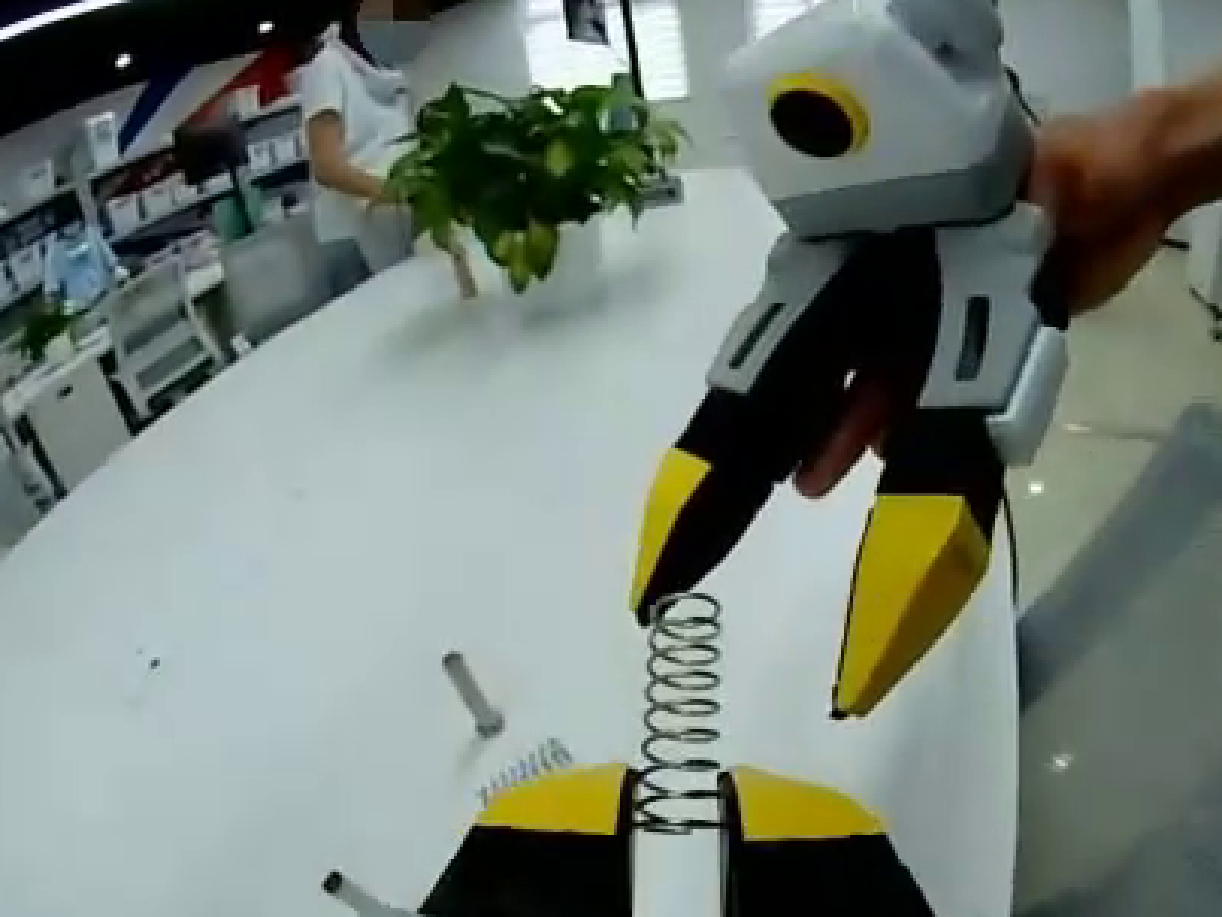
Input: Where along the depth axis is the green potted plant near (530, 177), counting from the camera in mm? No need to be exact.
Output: Roughly 676 mm
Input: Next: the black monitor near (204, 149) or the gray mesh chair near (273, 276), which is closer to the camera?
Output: The gray mesh chair
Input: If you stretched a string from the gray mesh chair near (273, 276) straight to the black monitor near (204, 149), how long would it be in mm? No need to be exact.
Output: Roughly 1630 mm
